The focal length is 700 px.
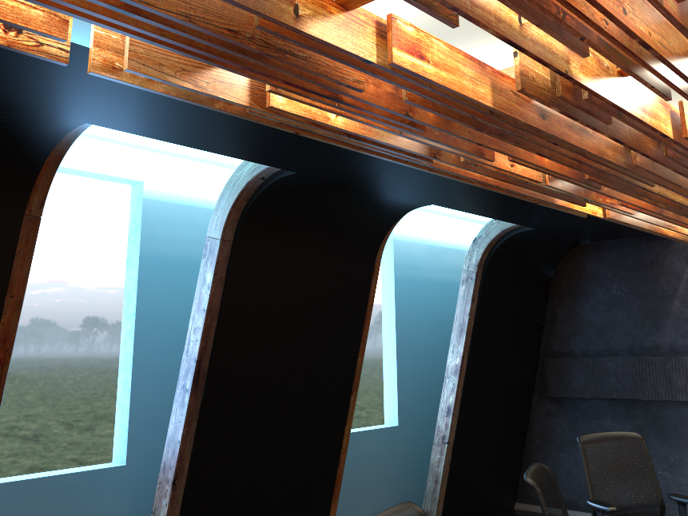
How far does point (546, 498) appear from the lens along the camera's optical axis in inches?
158

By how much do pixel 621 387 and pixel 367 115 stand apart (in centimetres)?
597

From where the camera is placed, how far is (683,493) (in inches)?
293

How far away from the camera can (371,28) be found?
257 centimetres

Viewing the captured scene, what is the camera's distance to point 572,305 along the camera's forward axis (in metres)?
8.38

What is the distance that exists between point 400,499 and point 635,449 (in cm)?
319

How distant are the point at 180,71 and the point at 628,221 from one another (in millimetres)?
4621

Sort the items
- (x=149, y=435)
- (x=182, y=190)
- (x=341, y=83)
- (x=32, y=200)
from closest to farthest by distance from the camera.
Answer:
(x=341, y=83) → (x=32, y=200) → (x=149, y=435) → (x=182, y=190)

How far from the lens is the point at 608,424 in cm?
801

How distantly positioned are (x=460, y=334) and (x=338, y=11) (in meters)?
5.45

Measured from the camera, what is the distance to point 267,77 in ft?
8.96

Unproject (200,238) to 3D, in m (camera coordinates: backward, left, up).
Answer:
(-6.32, 1.28, 0.18)

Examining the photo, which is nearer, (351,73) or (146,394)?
(351,73)

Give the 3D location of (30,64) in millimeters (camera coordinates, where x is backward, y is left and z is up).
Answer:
(-2860, 1291, 798)

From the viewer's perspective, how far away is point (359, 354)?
20.6 ft

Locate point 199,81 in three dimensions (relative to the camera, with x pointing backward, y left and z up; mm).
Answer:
(-2829, 594, 721)

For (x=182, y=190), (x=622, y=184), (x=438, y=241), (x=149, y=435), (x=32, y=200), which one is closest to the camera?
(x=32, y=200)

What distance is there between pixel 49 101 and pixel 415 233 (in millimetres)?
5859

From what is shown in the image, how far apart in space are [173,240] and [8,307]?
7.01ft

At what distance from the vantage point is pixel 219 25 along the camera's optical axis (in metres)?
2.31

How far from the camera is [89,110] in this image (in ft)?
11.2

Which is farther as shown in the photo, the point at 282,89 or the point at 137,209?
the point at 137,209

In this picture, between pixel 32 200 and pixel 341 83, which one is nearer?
pixel 341 83
